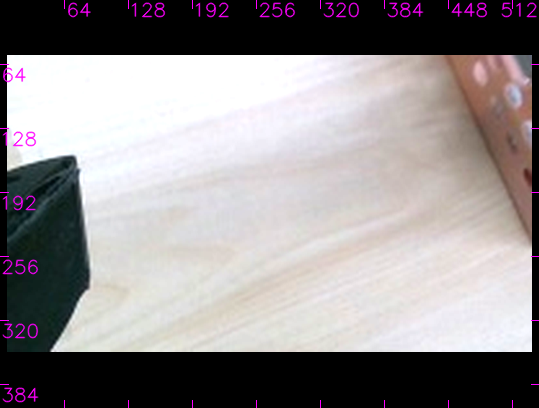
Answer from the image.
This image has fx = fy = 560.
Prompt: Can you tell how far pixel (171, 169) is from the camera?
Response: Roughly 232 mm

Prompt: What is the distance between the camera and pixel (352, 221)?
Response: Roughly 233 mm

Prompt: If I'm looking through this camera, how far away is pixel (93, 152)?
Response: Roughly 232 mm

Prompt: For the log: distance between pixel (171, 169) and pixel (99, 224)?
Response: Roughly 35 mm

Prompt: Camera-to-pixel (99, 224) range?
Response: Roughly 229 mm

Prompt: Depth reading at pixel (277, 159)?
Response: Roughly 234 mm

